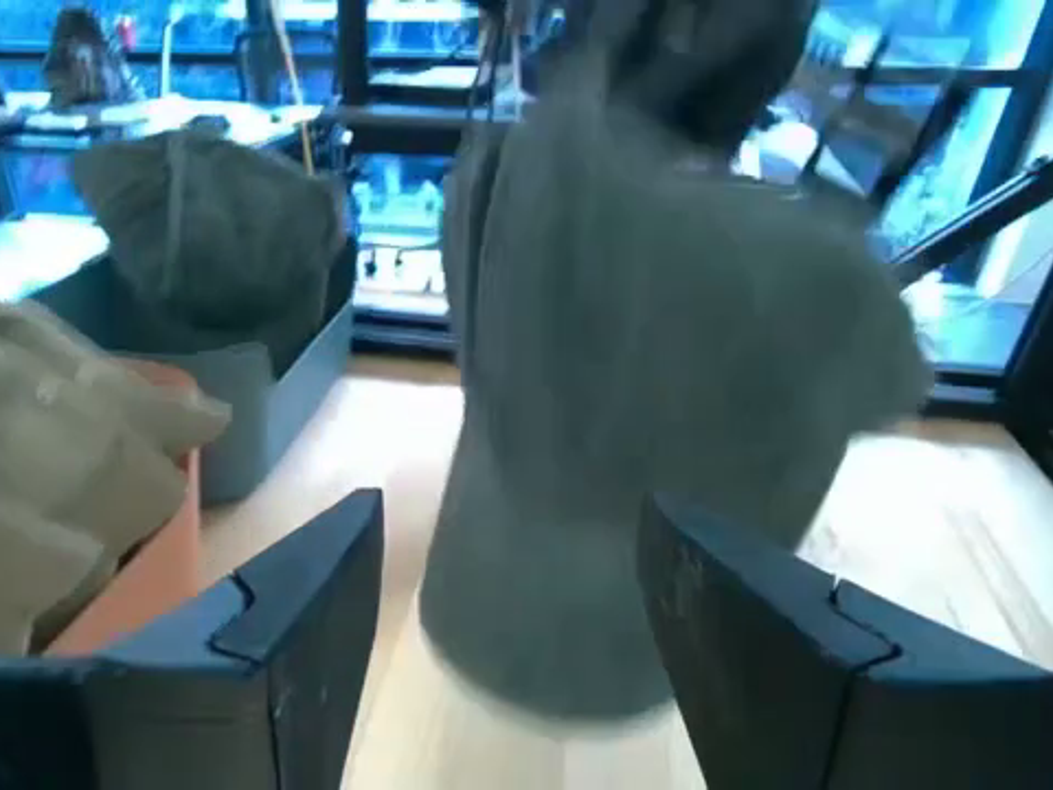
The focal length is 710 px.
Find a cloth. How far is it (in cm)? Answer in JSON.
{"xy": [216, 216], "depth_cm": 51.8}
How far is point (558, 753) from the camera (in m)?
0.33
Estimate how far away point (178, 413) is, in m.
0.32
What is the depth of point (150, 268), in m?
0.52
